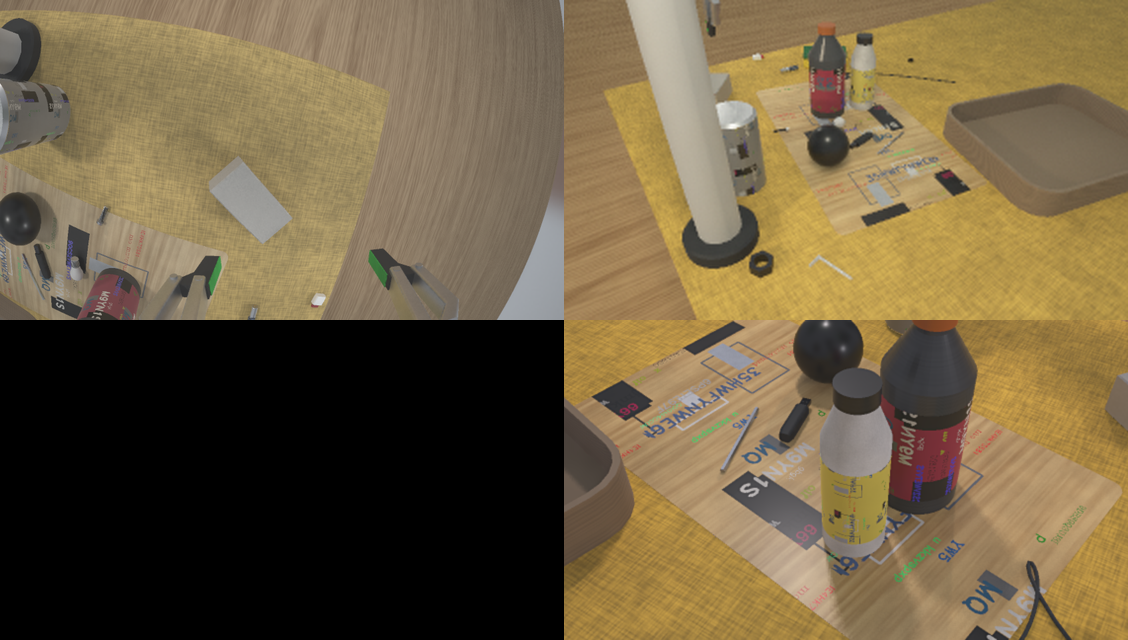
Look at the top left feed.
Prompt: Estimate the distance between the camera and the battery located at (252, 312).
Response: about 0.33 meters

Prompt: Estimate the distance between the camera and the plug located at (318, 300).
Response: about 0.36 meters

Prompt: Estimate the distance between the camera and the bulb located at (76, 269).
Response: about 0.24 meters

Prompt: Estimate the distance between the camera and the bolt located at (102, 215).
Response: about 0.25 meters

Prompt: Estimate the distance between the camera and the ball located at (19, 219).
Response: about 0.18 meters

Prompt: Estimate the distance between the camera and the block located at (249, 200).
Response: about 0.27 meters

